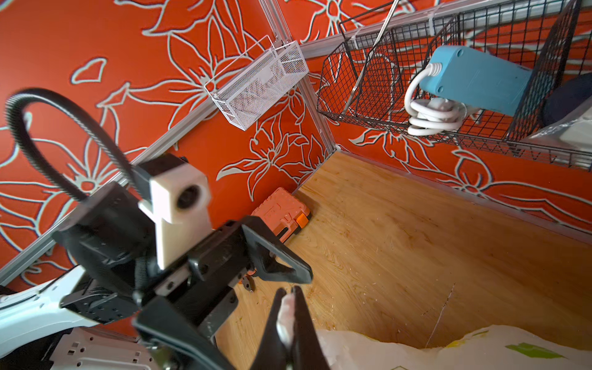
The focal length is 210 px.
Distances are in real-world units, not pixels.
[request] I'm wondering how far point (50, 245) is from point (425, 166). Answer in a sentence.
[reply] I'd say 1032 mm.
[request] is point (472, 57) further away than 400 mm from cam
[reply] no
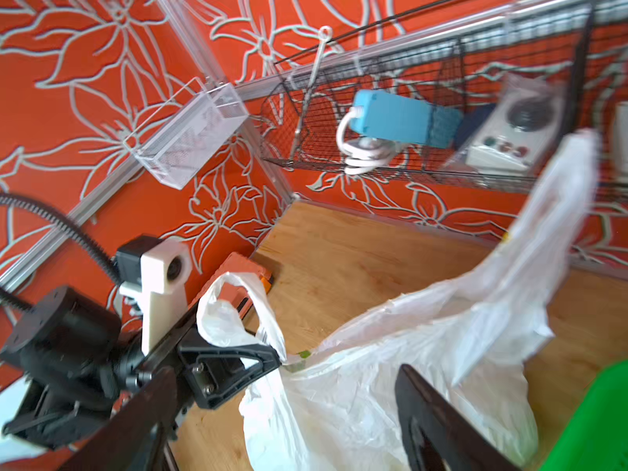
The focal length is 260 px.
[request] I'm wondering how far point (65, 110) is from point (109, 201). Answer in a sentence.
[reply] I'd say 194 mm.
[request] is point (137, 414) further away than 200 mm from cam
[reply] no
